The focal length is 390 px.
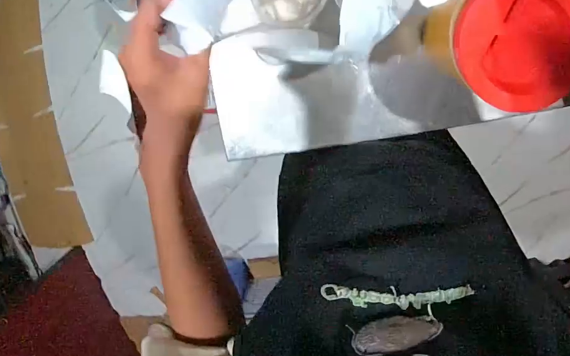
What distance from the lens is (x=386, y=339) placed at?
0.733ft

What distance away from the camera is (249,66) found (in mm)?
638

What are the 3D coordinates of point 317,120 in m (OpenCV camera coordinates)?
(0.055, -0.097, 0.644)

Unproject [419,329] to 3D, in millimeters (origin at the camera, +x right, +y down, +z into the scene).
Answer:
(80, 102, 228)

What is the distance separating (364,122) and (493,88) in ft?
0.940

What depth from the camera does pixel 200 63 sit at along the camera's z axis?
0.303 metres

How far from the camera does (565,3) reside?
0.960 feet

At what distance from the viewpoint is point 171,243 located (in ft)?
1.134

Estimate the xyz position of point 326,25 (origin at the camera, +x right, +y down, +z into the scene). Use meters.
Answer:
(0.059, -0.239, 0.572)

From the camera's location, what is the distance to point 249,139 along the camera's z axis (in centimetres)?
65.9

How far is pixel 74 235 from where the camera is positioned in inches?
69.60

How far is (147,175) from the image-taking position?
1.087 ft

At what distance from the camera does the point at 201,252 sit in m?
0.357
